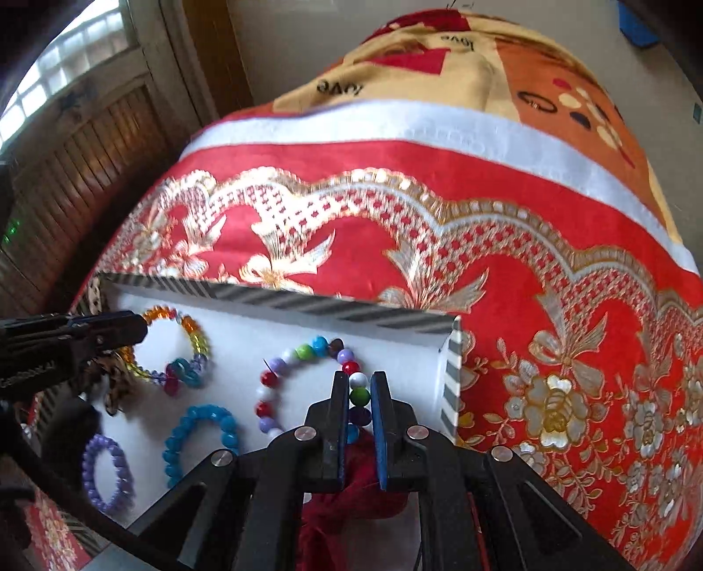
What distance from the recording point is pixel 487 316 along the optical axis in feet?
0.509

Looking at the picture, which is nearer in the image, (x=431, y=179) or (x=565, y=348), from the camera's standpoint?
(x=565, y=348)

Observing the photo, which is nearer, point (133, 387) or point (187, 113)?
point (133, 387)

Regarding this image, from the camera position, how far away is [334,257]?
183 millimetres

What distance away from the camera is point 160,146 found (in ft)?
1.221

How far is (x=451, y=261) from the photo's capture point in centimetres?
16.5

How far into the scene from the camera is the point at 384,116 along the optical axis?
0.619 feet

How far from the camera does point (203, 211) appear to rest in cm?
22.3

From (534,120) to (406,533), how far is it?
320 millimetres

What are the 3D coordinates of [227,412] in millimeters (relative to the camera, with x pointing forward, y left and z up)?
(136, 72, -58)

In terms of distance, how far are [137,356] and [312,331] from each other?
0.152 metres

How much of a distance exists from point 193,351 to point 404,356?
0.137 metres

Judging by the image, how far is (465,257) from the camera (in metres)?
0.163

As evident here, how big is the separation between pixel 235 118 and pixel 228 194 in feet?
0.422

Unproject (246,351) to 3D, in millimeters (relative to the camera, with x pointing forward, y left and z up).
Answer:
(159, 67, -25)

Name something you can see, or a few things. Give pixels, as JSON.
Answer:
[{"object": "bead bracelet", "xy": [308, 378]}]

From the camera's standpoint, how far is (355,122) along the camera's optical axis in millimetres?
199

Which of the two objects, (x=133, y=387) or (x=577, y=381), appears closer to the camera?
(x=577, y=381)
